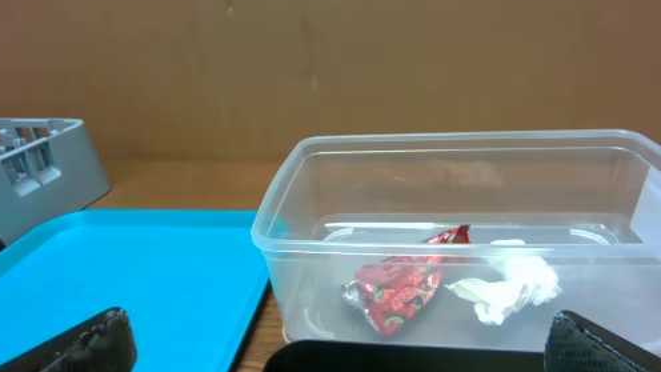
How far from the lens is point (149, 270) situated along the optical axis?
1.428ft

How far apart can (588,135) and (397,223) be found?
20.1 cm

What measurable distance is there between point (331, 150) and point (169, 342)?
0.220 metres

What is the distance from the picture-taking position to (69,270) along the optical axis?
44.7 centimetres

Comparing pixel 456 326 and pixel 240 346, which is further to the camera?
pixel 240 346

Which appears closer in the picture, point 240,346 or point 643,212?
point 240,346

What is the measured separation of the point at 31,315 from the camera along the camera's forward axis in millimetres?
389

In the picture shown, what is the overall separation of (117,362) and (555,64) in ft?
1.914

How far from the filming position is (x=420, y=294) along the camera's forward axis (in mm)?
280

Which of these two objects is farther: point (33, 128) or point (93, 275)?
point (33, 128)

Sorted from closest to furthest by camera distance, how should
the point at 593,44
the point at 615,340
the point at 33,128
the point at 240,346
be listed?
the point at 615,340 < the point at 240,346 < the point at 593,44 < the point at 33,128

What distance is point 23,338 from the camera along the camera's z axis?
0.366 metres

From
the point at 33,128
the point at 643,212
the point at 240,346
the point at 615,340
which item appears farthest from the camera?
the point at 33,128

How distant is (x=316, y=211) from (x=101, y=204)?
12.40 inches

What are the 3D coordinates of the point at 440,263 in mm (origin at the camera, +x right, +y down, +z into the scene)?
(67, 47, 264)

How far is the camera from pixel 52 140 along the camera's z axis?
1.716ft

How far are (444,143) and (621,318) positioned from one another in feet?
0.680

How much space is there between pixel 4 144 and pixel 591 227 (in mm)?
766

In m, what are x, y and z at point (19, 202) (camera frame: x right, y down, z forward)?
(-0.349, 0.018, 0.488)

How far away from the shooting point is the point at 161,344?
1.135 ft

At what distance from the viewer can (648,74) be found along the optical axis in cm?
52.0

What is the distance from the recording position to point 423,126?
60.4 cm

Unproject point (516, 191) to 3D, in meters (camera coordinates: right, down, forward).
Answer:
(0.188, 0.005, 0.432)
